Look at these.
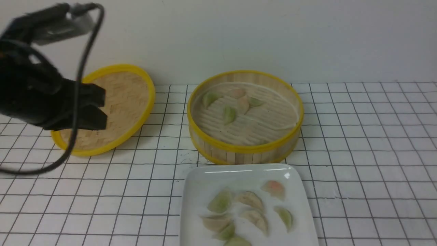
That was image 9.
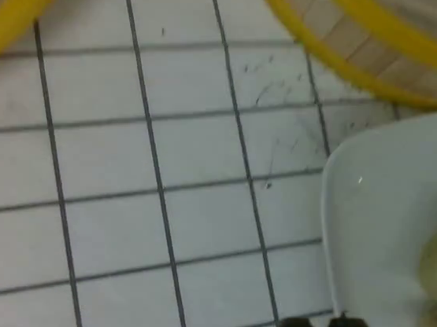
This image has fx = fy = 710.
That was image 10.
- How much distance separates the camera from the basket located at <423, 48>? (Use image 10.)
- About 33.8 centimetres
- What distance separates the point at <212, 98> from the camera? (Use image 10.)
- About 38.3 centimetres
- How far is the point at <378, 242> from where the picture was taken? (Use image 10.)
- About 37.0 centimetres
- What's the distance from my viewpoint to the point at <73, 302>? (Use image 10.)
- About 34.5 centimetres
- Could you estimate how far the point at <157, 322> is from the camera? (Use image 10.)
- About 34.9 centimetres
